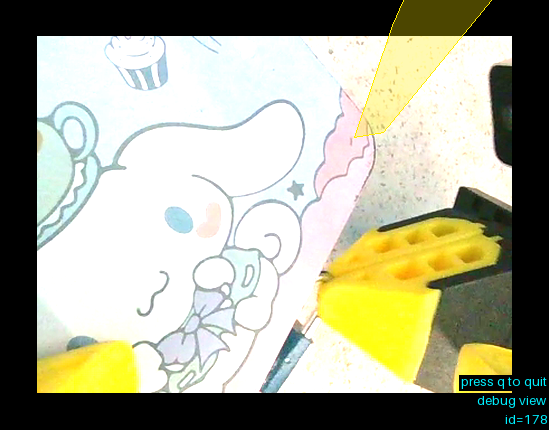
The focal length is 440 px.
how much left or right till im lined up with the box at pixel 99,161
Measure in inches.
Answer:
left by 1.7 inches
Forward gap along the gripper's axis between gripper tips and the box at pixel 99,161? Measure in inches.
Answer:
0.8 inches
